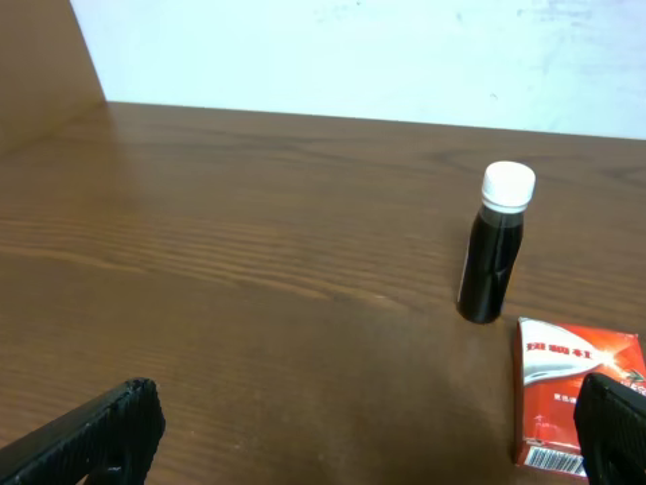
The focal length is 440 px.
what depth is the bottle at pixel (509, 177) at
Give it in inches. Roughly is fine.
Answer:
10 inches.
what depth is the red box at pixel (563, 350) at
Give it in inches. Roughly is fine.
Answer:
10 inches.
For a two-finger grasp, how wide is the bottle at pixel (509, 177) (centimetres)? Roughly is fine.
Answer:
3 centimetres.
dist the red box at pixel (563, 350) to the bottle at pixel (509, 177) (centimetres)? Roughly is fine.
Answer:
11 centimetres.
